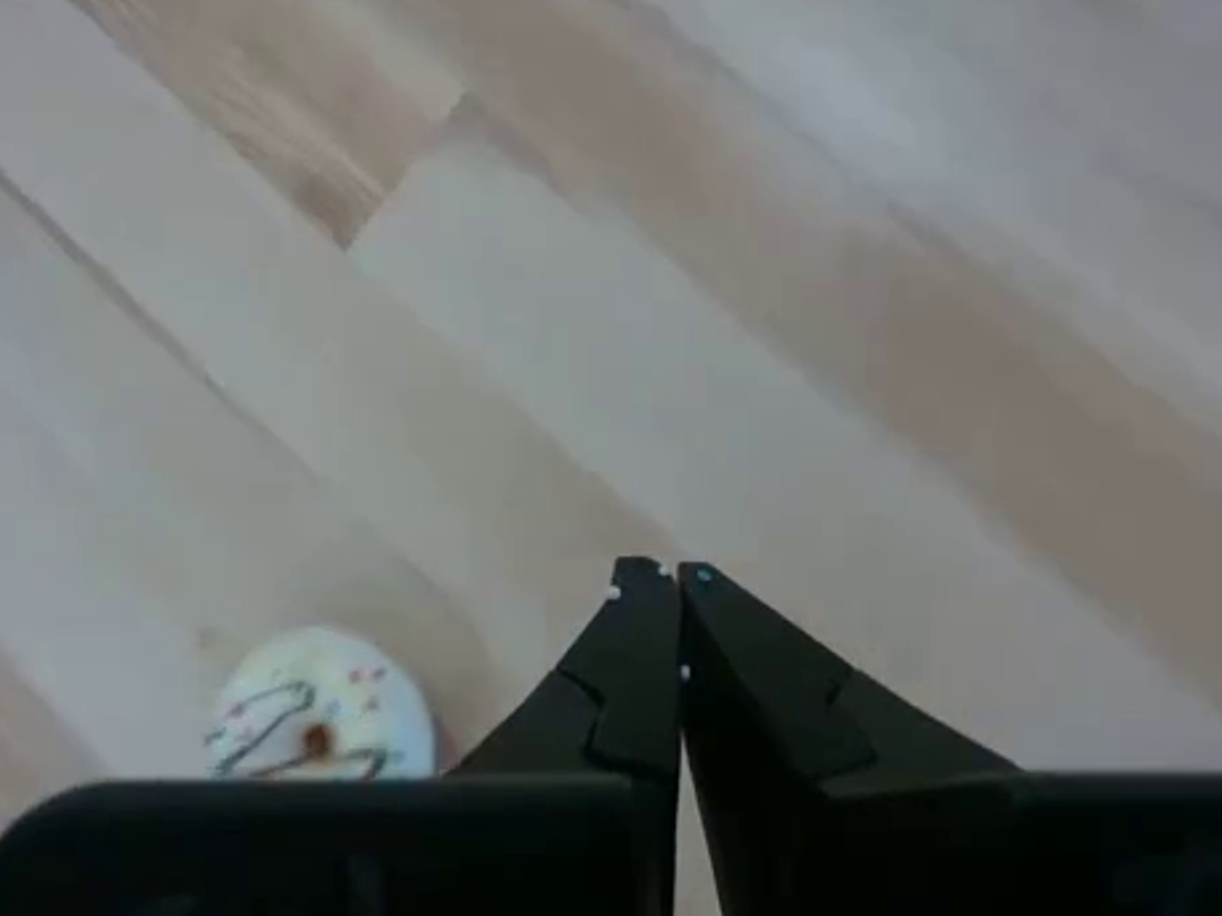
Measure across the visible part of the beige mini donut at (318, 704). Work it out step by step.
Real size ≈ 4.5 cm
Opposite edges: (216, 702), (424, 702)
Size in the image = 424 - 216 = 208 px
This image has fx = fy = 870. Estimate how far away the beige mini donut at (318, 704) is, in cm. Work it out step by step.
Distance = focal length * real size / size in the image = 870 * 4.5 / 208 = 18.8 cm
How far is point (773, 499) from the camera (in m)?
0.171
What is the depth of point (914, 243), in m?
0.164
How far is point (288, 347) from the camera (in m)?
0.197
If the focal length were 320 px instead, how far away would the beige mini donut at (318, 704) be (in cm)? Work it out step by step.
Distance = focal length * real size / size in the image = 320 * 4.5 / 208 = 6.9 cm
